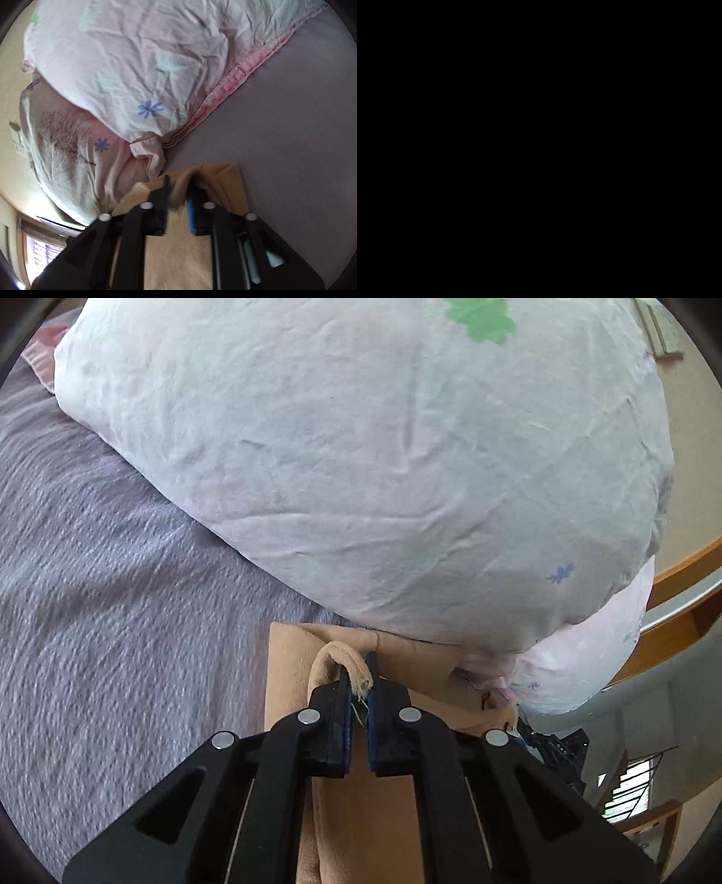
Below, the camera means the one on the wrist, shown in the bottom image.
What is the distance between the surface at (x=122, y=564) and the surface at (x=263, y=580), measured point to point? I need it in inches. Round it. 3 in.
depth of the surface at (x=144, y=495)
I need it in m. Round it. 0.11 m.
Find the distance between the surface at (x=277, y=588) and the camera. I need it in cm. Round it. 16 cm.
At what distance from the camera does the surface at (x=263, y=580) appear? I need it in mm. 152 mm.
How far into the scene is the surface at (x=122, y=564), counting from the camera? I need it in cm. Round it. 9 cm.
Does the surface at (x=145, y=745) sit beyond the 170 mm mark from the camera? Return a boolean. False
